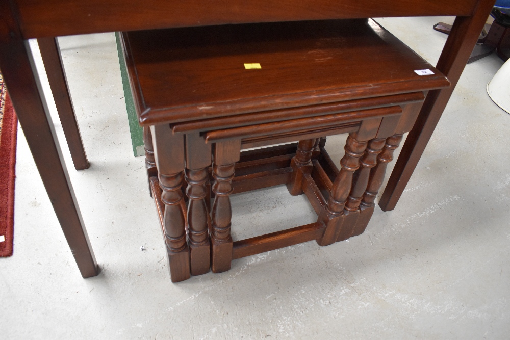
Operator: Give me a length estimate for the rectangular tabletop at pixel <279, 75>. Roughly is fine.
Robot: around 24 inches
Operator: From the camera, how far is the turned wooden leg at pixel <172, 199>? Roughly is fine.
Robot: Roughly 48 inches from the viewpoint.
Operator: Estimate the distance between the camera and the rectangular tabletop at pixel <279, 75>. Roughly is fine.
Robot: The camera is 45 inches from the rectangular tabletop at pixel <279, 75>.
